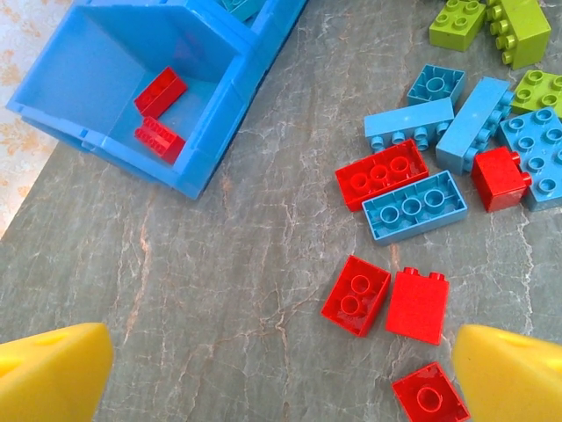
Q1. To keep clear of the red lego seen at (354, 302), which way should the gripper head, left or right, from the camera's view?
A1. left

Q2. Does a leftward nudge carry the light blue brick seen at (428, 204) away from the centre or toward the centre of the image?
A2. toward the centre

